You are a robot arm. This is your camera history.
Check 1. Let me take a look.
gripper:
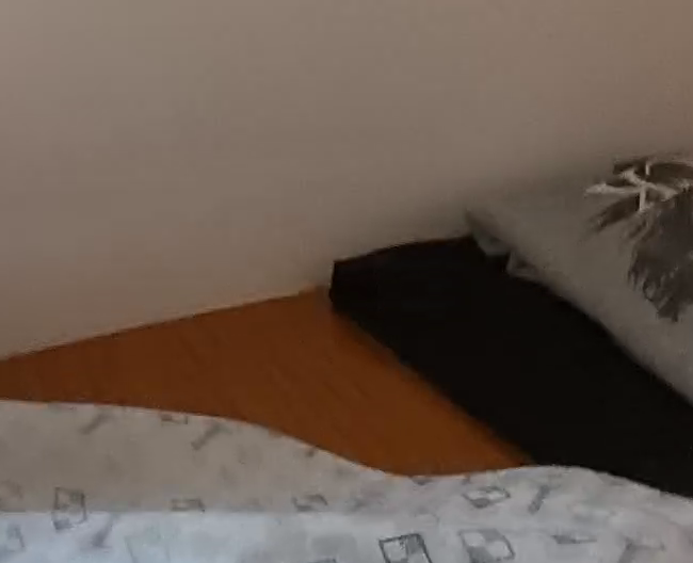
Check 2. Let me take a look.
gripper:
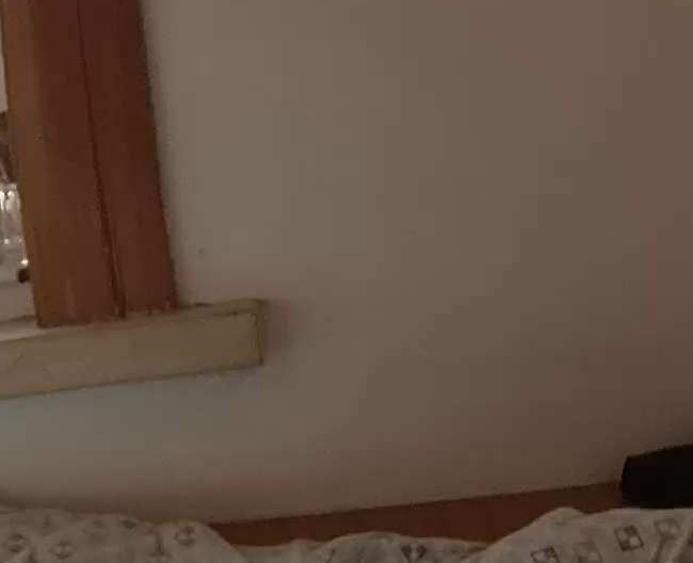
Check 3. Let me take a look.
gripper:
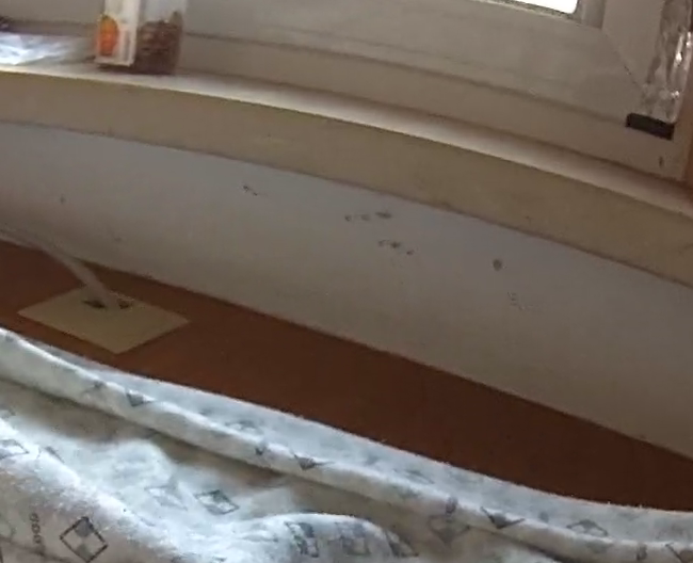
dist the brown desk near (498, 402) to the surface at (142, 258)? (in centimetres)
21.1
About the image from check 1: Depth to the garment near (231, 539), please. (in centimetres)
14.4
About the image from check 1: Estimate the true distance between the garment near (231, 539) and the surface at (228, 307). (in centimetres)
21.7
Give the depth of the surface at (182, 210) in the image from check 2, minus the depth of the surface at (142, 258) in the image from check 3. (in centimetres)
-5.9
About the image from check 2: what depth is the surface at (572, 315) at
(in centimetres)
40.6
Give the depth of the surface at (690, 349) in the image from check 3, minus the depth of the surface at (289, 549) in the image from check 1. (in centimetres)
21.0
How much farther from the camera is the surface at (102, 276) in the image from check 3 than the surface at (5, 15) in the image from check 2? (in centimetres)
6.1
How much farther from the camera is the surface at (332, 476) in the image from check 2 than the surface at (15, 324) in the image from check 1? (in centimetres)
8.2
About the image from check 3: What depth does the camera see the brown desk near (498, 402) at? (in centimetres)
37.1
